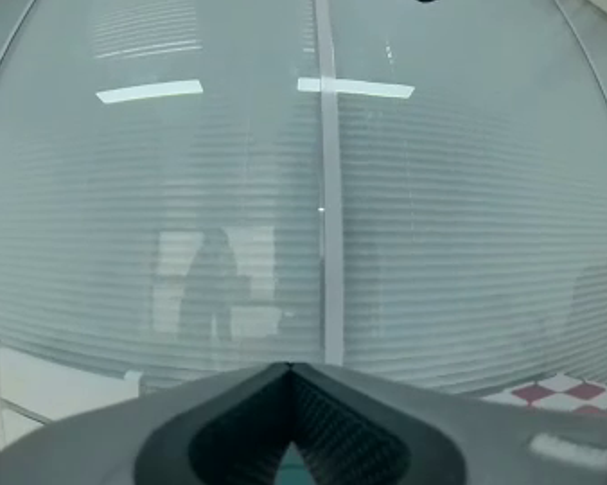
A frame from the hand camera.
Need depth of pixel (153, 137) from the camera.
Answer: Estimated at 49.1 cm.
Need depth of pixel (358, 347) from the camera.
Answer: Estimated at 48.1 cm.
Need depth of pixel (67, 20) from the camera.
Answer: Estimated at 50.4 cm.
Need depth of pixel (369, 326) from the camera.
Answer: Estimated at 48.7 cm.
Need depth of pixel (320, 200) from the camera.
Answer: Estimated at 50.1 cm.
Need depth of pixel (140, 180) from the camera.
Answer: Estimated at 48.1 cm.
